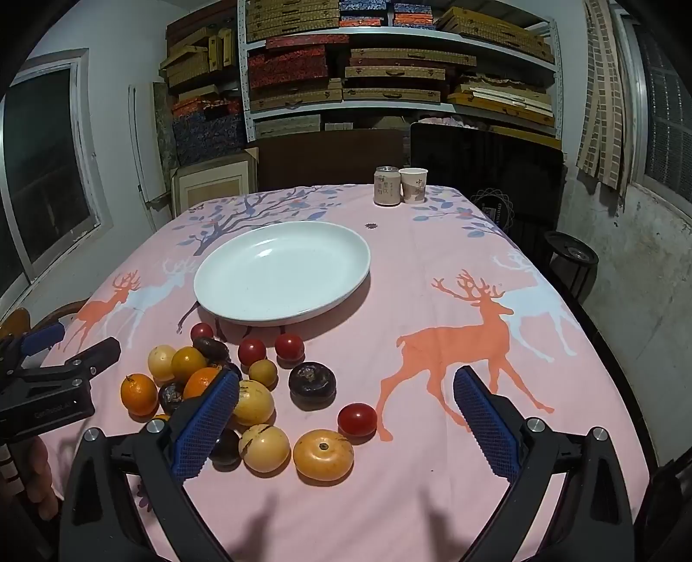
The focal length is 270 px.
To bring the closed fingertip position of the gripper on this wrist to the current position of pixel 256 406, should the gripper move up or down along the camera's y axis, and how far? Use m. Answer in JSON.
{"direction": "down", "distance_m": 0.054}

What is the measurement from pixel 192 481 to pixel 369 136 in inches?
60.46

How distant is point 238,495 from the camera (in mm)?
152

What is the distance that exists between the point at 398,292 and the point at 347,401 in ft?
0.56

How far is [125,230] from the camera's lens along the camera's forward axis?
1.12m

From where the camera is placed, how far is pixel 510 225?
1362 millimetres

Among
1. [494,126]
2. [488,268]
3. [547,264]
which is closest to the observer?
[488,268]

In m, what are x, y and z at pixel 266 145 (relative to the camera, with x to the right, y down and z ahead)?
(-0.475, -0.867, 1.319)

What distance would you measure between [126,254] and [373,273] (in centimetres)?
156.0

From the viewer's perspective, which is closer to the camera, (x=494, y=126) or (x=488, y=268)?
(x=488, y=268)

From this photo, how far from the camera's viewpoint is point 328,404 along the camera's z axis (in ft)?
0.74

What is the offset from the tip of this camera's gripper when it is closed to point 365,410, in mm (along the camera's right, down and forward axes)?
(13, 54, 67)

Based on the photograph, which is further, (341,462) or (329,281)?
(329,281)

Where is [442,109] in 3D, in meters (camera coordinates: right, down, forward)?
(0.524, -1.028, 1.147)

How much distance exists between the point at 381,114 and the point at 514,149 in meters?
0.79

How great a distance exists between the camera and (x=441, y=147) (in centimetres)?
117.4

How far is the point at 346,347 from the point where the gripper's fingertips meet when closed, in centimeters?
15.2

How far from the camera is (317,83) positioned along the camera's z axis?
1095mm

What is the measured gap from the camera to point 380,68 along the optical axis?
3.334 feet

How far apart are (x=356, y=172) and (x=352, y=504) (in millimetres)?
1494

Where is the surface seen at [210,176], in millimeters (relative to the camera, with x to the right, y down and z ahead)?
(-847, -730, 1362)

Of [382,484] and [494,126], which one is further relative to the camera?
[494,126]

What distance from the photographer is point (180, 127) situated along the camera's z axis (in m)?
1.28

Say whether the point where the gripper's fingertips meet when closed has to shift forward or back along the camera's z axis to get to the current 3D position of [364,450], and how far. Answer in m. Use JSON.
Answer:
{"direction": "forward", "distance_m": 0.059}

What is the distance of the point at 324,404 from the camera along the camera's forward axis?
227 mm

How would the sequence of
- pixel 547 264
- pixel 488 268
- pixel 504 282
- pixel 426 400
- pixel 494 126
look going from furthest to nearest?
pixel 547 264
pixel 494 126
pixel 488 268
pixel 504 282
pixel 426 400

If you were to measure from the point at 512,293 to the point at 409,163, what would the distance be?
4.111ft
